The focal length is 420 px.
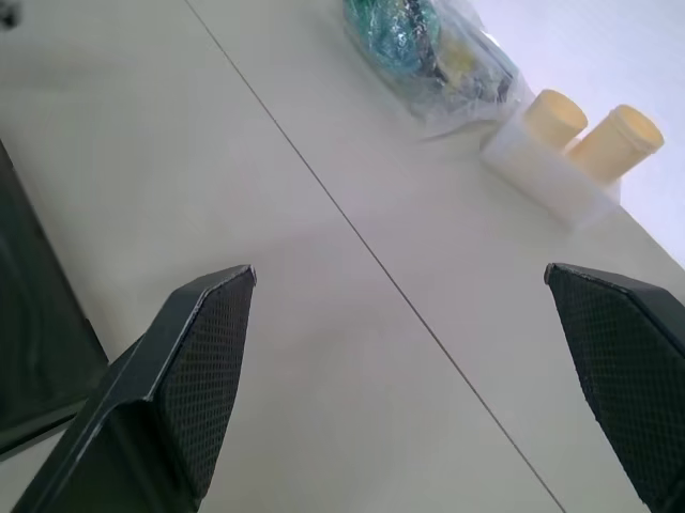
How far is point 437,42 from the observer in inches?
19.13

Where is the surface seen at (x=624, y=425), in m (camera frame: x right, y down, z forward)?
(0.050, 0.029, 0.072)

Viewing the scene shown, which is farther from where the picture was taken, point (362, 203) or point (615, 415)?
point (362, 203)

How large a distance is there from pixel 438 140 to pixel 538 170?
0.119m

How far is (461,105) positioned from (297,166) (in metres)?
0.247

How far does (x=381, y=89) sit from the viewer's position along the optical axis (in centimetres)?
51.2

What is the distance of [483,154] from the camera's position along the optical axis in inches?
20.01

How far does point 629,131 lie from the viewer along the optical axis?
440 millimetres

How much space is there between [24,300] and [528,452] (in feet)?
1.119

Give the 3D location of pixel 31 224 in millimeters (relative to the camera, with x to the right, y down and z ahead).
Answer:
(-181, -19, 248)

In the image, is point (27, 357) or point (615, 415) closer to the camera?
point (615, 415)

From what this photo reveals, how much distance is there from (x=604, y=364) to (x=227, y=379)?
71mm

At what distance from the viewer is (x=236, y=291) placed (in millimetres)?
89

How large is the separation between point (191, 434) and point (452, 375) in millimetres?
293

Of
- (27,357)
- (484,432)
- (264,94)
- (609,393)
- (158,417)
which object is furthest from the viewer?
(264,94)

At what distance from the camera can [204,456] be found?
0.069 m

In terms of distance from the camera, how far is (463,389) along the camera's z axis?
1.064 ft

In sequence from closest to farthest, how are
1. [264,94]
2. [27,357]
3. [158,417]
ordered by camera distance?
[158,417] < [27,357] < [264,94]

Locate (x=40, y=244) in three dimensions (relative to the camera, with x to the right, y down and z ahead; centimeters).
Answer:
(-17.3, -0.7, 24.4)

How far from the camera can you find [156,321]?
69 mm

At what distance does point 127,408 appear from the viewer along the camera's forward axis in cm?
5.5

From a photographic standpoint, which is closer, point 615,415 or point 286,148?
point 615,415

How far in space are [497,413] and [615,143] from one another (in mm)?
325
